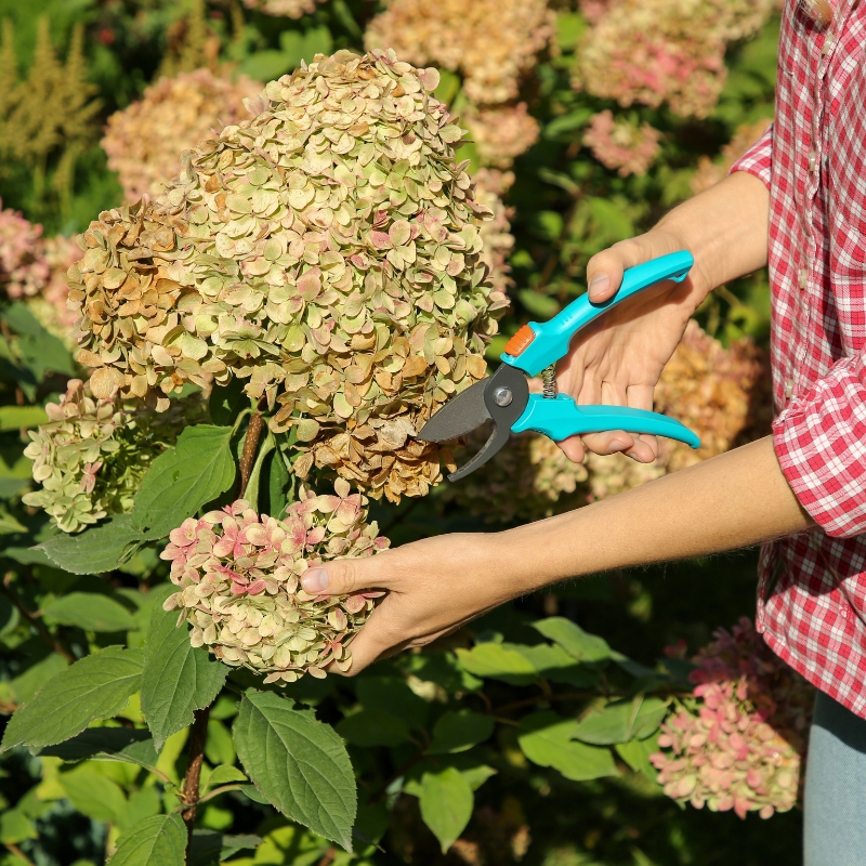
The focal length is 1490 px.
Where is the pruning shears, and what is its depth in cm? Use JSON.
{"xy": [550, 404], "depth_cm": 91.1}
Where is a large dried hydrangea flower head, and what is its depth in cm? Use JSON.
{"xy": [306, 272], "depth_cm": 80.4}
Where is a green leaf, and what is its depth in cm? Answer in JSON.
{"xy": [298, 764], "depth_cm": 89.1}
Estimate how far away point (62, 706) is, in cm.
90.9
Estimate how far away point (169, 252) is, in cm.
82.3
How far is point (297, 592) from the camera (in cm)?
83.4
